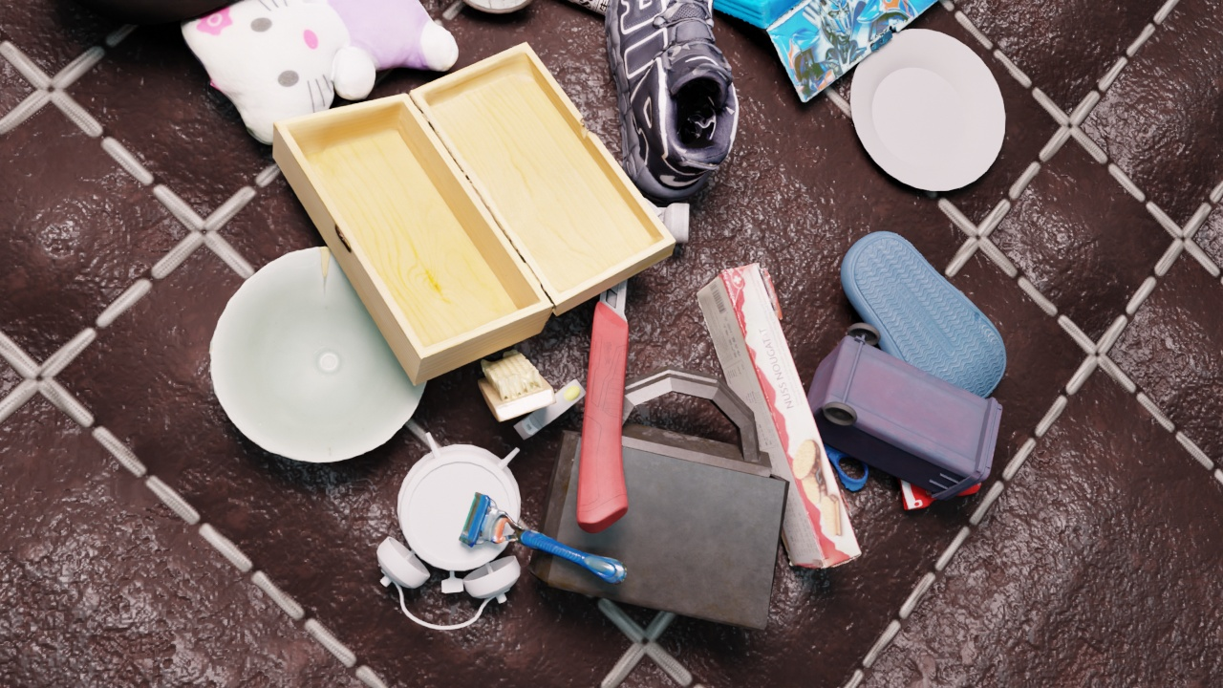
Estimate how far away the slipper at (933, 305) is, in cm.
85.1
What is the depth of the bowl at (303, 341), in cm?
73.5
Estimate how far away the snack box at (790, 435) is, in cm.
79.5
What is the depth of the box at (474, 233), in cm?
74.4
